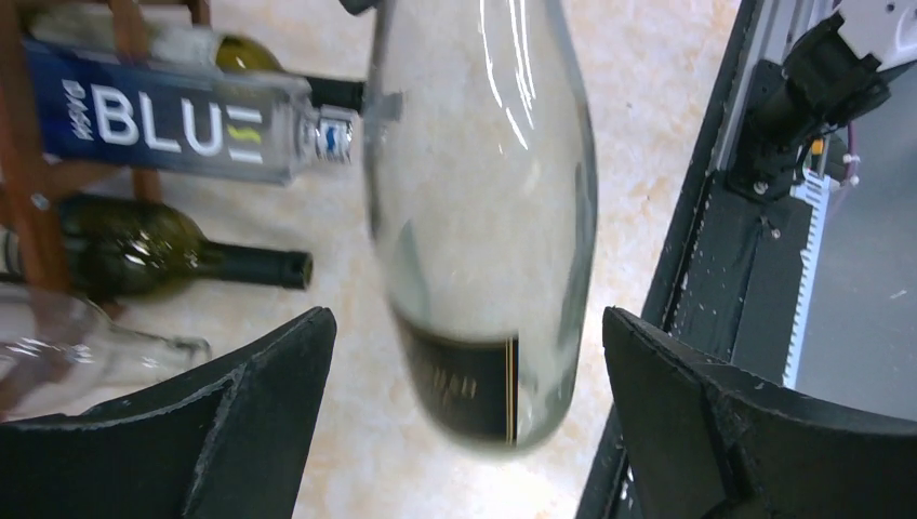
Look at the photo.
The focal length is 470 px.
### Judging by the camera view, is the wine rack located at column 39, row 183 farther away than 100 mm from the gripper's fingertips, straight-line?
Yes

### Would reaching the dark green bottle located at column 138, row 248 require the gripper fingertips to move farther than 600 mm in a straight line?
No

